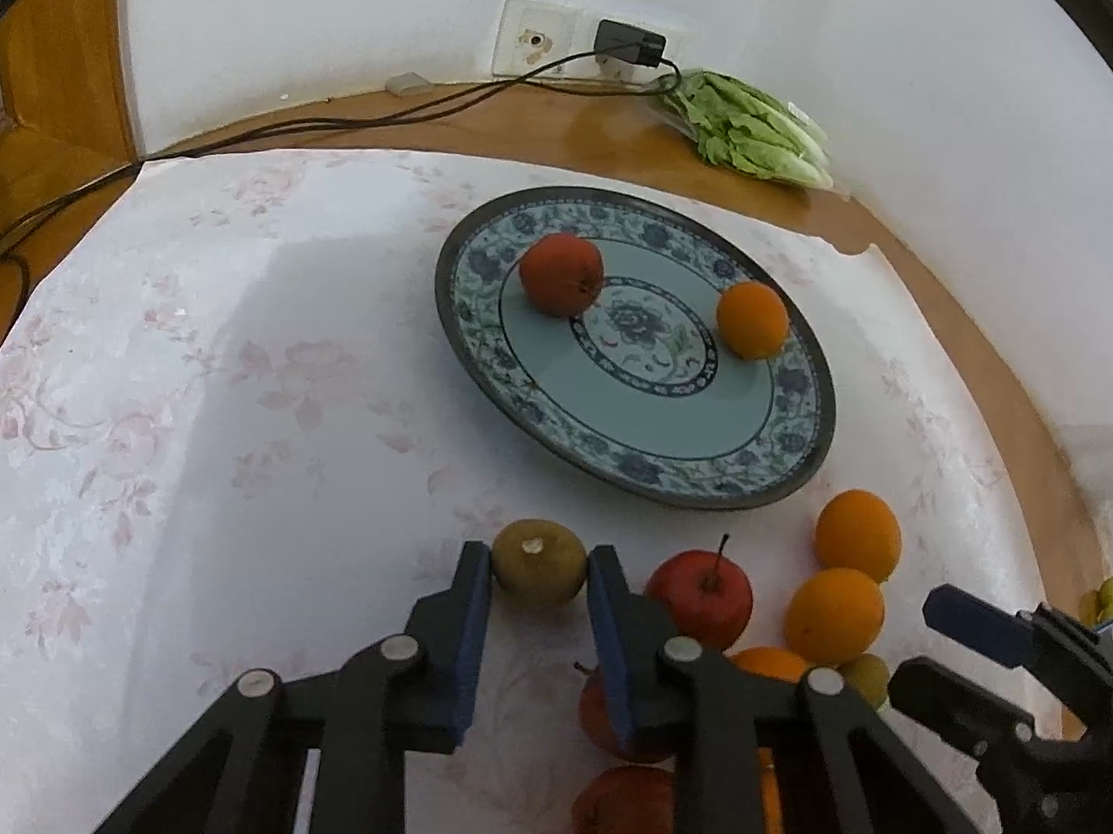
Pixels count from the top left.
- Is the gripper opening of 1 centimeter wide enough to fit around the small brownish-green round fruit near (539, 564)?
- No
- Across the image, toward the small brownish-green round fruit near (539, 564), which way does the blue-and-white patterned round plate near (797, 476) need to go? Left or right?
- Left
